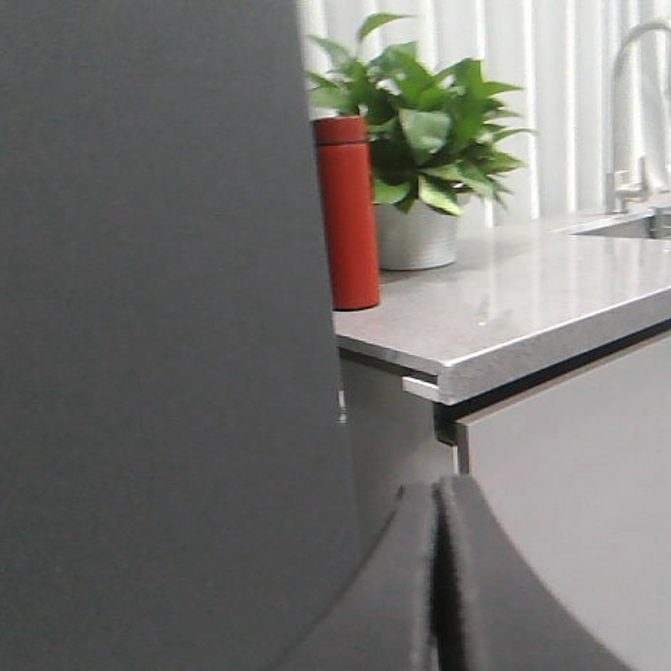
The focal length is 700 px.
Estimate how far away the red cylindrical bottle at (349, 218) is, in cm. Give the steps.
True size ≈ 22.9 cm
Endpoints: (338, 118), (359, 307)
Size in pixels = √((359 − 338)² + (307 − 118)²) = 190 px
Depth = focal length × true size ÷ size in pixels = 700 × 22.9 ÷ 190 = 84.4 cm
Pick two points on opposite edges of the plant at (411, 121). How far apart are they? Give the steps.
True size ≈ 31.9 cm
Endpoints: (329, 73), (501, 174)
Size in pixels = √((501 − 329)² + (174 − 73)²) = 199 px
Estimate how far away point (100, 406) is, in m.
0.449
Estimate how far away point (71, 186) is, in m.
0.420
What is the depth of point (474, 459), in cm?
69.4
